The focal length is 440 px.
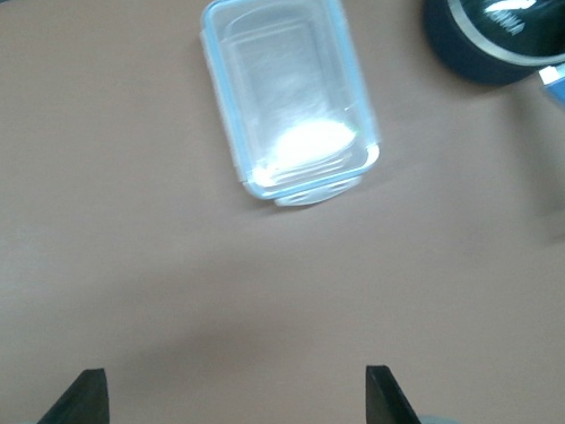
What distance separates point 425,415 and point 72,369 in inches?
15.99

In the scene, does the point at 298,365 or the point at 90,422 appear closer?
the point at 90,422

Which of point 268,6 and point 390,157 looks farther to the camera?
point 390,157

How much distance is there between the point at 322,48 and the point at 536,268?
342 mm

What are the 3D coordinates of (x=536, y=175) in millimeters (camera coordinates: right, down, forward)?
(286, -41, 501)

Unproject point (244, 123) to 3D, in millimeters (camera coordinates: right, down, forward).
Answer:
(-40, -91, 454)

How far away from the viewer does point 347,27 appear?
0.50m

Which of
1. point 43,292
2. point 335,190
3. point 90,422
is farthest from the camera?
point 43,292

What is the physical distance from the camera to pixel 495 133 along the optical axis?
1.643 feet

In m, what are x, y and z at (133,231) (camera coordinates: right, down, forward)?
(-0.170, 0.022, 0.492)

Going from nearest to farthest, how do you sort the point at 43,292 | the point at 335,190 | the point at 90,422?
the point at 90,422, the point at 335,190, the point at 43,292

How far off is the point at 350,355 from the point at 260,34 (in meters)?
0.36

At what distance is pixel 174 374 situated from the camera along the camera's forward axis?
49.2 centimetres

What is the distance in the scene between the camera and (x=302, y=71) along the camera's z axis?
455 millimetres

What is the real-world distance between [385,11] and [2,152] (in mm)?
467

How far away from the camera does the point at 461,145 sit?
500mm

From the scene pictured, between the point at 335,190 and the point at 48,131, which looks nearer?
the point at 335,190

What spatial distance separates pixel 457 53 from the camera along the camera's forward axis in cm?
45.5

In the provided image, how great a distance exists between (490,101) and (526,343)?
0.28 metres

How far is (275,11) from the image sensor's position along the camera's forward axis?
1.456ft

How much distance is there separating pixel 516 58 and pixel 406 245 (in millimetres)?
216

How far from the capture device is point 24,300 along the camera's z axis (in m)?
0.49

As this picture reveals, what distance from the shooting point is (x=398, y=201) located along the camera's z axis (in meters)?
0.50
